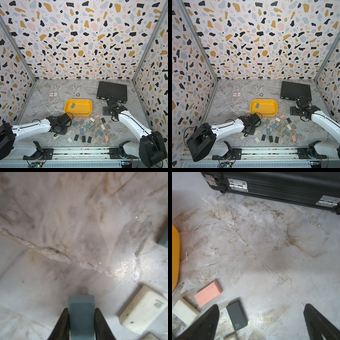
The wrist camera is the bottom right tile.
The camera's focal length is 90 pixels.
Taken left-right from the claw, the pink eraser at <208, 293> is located 10 centimetres left.
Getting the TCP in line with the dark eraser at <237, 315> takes 5 centimetres left and 8 centimetres down.
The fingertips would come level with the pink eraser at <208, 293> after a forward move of 6 centimetres.
